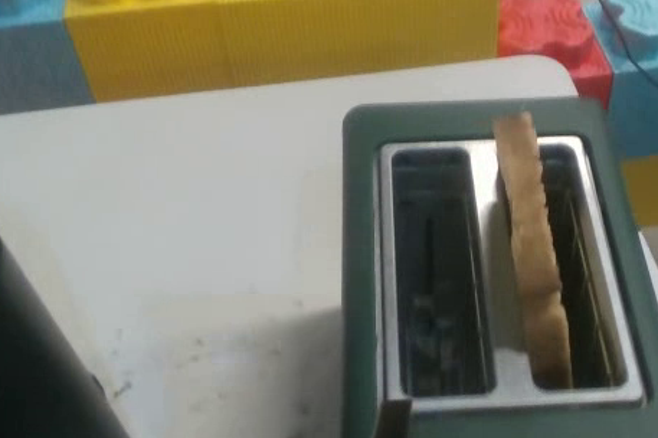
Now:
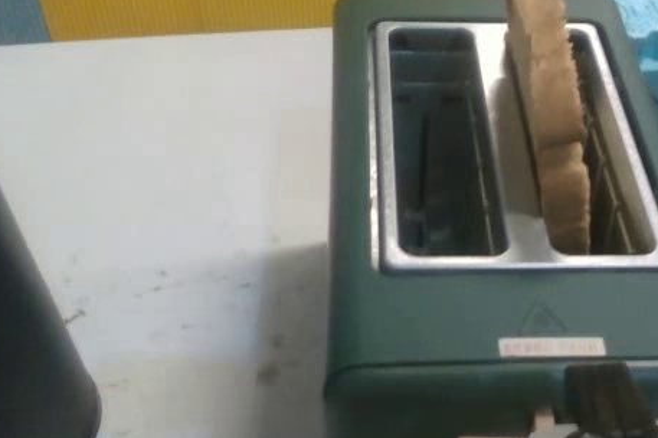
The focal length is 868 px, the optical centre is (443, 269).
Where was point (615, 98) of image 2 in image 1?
[597, 218]
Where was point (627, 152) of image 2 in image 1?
[605, 278]
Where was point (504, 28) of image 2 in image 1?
[497, 144]
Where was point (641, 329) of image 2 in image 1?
out of view
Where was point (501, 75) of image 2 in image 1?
[494, 198]
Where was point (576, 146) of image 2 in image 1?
[554, 294]
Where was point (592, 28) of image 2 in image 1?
[578, 141]
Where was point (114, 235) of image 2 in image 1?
[154, 305]
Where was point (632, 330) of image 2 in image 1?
out of view
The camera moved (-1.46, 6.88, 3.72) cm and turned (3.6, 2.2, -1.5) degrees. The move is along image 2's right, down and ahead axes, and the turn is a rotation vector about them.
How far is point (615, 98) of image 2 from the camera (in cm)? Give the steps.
Match in image 1: (597, 218)
Lens distortion: small
Corrected for the turn = (597, 218) rotated by (-3.6, -2.2, 1.5) degrees = (563, 276)
Shift in y = 276 - 98 = 178 px
Pixels from centre = 276 - 269 = 7 px
Depth = (focal length × move down - pixels from centre × move ahead) / shift = (868 × 6.88 - 7 × 3.72) / 178 = (5971.84 - 26.04) / 178 = 5945.8 / 178 = 33.4 cm
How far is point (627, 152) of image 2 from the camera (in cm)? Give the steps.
Match in image 1: (605, 278)
Lens distortion: small
Corrected for the turn = (605, 278) rotated by (-3.6, -2.2, 1.5) degrees = (570, 336)
Shift in y = 336 - 152 = 184 px
Pixels from centre = 336 - 269 = 67 px
Depth = (focal length × move down - pixels from centre × move ahead) / shift = (868 × 6.88 - 67 × 3.72) / 184 = (5971.84 - 249.24) / 184 = 5722.6 / 184 = 31.1 cm
